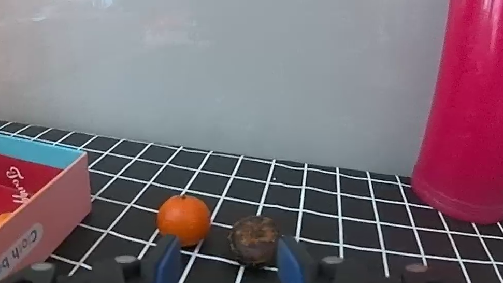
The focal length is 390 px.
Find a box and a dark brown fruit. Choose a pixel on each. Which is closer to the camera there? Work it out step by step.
Box: pixel (32, 209), depth ≈ 24.2 cm
Dark brown fruit: pixel (254, 238), depth ≈ 28.9 cm
Comparison: 24.2 < 28.9
Closer to the camera: box
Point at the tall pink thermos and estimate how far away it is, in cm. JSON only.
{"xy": [497, 59], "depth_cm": 31.2}
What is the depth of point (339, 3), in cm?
42.7
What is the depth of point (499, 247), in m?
0.318
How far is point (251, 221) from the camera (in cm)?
30.2
